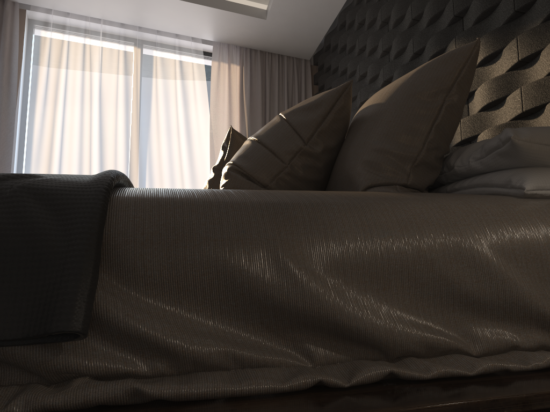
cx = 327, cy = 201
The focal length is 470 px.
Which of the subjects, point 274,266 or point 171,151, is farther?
point 171,151

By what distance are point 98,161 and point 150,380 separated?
11.7 ft

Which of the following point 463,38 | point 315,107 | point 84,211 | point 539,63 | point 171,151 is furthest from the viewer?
point 171,151

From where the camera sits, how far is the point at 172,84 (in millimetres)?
4070

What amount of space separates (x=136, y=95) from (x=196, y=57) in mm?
668

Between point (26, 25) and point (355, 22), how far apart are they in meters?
2.62

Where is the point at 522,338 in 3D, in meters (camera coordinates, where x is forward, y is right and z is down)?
(0.85, 0.35, 0.25)

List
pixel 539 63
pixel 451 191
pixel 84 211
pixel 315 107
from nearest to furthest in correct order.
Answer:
pixel 84 211 → pixel 451 191 → pixel 315 107 → pixel 539 63

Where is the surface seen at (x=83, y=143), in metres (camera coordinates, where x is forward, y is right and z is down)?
(3.68, -1.89, -0.45)

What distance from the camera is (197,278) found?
72 cm

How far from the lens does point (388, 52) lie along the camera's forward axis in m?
3.00

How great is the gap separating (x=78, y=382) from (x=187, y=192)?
1.12 ft

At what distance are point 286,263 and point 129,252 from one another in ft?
0.77

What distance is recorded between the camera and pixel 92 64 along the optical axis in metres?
3.86

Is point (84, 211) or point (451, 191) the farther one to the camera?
point (451, 191)

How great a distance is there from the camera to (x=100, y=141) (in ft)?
12.4

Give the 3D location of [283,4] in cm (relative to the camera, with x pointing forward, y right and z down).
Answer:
(370, -34, -155)

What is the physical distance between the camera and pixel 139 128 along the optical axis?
3946mm

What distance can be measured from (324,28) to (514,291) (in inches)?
144

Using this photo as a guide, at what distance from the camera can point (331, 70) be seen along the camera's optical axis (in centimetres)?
415

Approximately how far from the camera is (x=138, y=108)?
3961 millimetres

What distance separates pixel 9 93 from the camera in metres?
3.50

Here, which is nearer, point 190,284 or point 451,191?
point 190,284
